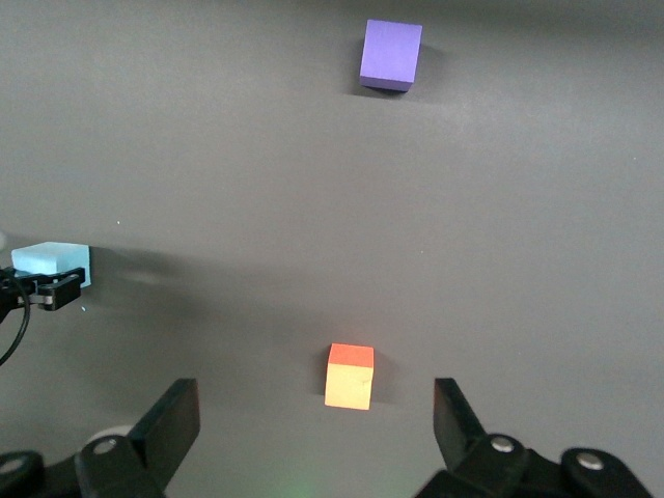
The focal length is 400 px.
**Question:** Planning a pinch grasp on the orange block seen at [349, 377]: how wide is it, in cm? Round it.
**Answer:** 6 centimeters

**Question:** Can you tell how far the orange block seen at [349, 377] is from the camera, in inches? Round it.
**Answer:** 21 inches

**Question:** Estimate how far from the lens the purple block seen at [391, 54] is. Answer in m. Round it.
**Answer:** 0.44 meters

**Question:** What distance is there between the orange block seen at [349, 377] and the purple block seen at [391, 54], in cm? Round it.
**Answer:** 40 centimeters

